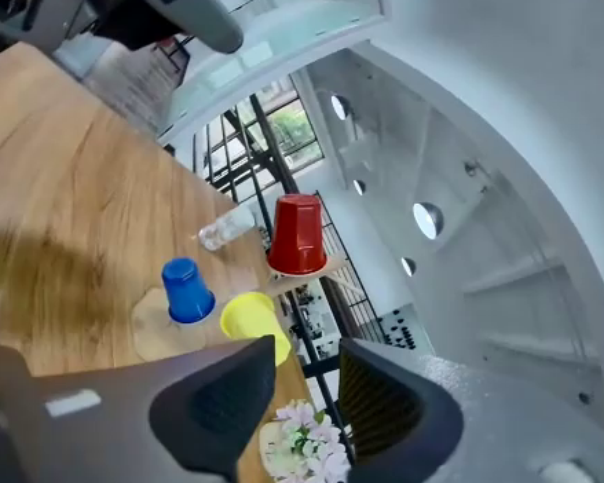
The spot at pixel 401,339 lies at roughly 641.1 centimetres from the camera.
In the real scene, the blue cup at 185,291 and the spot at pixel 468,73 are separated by 190.0 centimetres, point to point.
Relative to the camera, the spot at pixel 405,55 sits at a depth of 116.2 centimetres.
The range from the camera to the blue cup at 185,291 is 24.9 centimetres.
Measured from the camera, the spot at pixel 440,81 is 97.9 centimetres away.
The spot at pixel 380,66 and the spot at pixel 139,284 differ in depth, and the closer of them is the spot at pixel 139,284.
